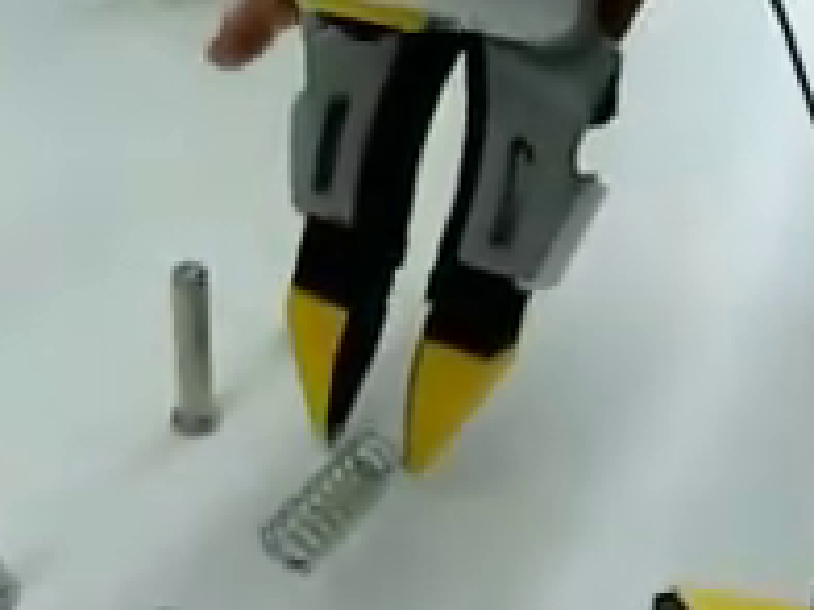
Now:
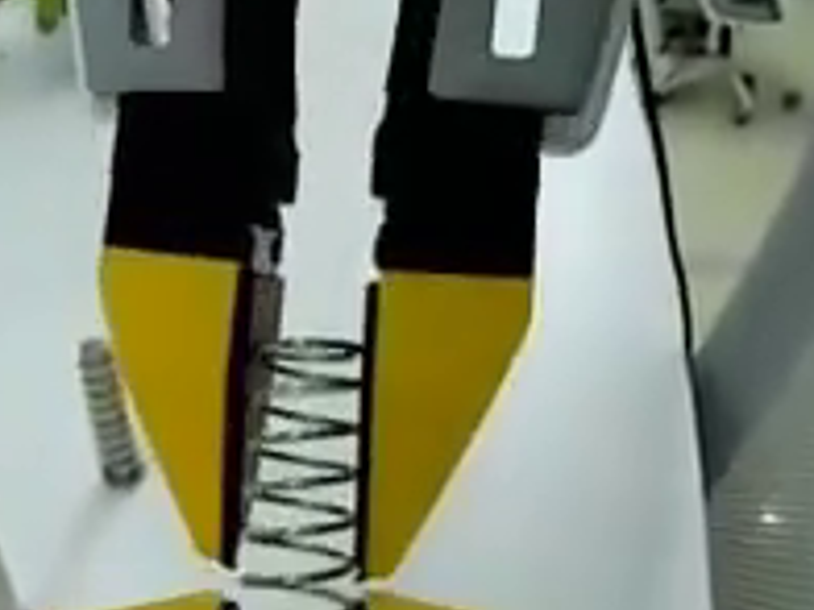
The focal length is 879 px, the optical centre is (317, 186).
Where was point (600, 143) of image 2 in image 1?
[804, 153]
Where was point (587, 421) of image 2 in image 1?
[747, 365]
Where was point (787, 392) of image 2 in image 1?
out of view
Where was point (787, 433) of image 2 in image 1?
out of view
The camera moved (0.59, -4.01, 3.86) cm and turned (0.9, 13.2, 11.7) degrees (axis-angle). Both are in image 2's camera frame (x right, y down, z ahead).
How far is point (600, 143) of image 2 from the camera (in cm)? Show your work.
Same point in image 1: (804, 153)
Lens distortion: too large to triangulate
Estimated depth: about 57.6 cm
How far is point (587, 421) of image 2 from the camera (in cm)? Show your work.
Same point in image 1: (747, 365)
Lens distortion: too large to triangulate
Estimated depth: about 31.4 cm
